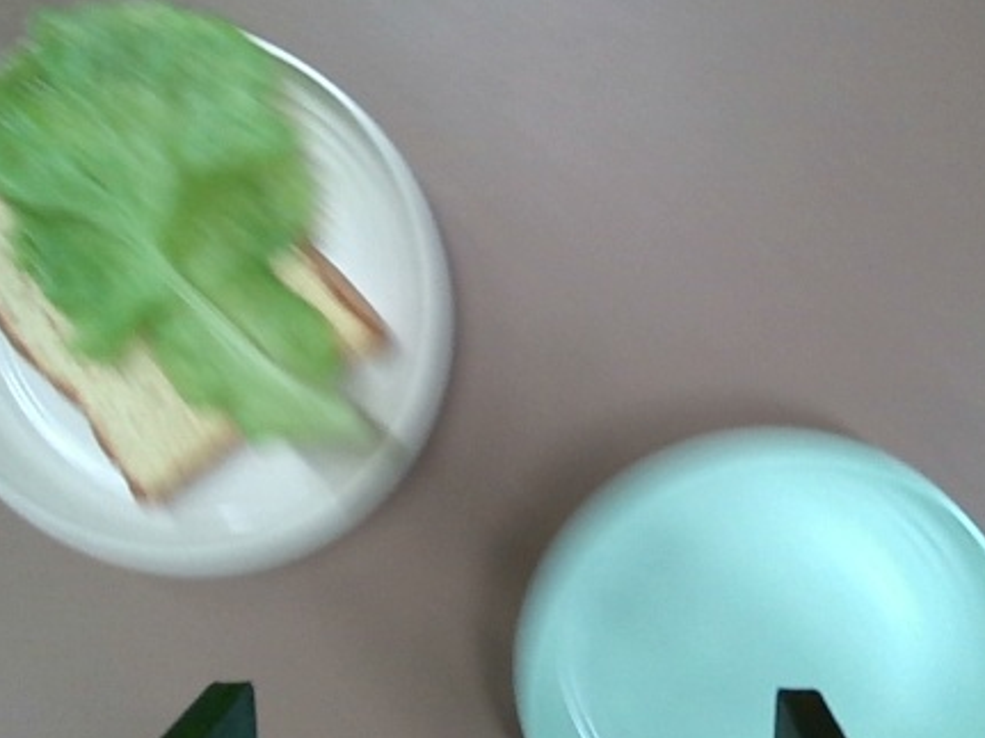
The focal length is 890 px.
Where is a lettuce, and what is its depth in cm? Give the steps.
Location: (131, 131)
Edges: (32, 22), (357, 435)
Span in pixels = √((357 − 32)² + (435 − 22)²) = 526 px
Physical span ≈ 17.7 cm
Distance = focal length × physical span / span in pixels = 890 × 17.7 / 526 = 29.9 cm
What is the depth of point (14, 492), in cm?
33.3
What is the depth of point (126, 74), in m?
0.29
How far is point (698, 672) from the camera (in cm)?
36.4
